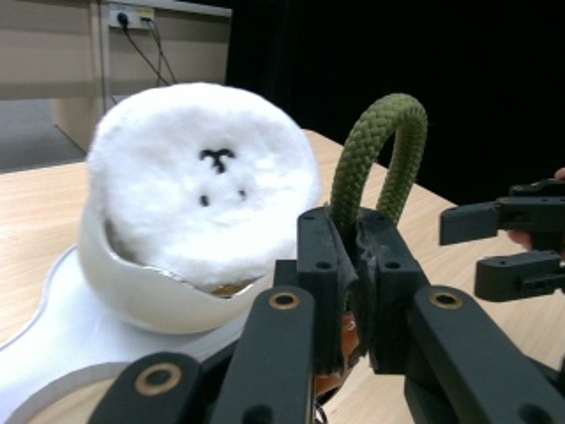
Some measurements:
- What's the depth of pixel (140, 331) in this frame?
- 0.273 metres
- Report the depth value at pixel (76, 101).
- 1.757 metres
- I want the one farther from the camera, pixel (73, 83) or pixel (415, 246).
- Pixel (73, 83)
